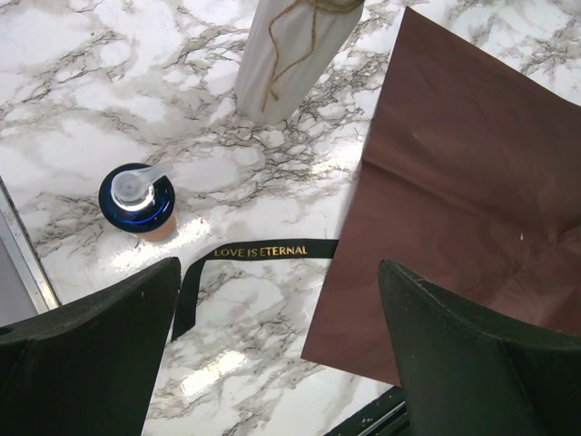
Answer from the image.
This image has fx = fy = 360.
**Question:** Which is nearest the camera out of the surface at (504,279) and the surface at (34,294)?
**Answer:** The surface at (34,294).

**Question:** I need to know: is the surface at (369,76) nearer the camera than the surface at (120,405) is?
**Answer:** No.

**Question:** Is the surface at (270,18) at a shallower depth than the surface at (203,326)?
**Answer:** Yes.

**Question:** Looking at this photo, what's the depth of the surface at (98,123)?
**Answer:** 0.395m.

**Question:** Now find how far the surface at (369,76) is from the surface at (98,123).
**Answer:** 0.358m.

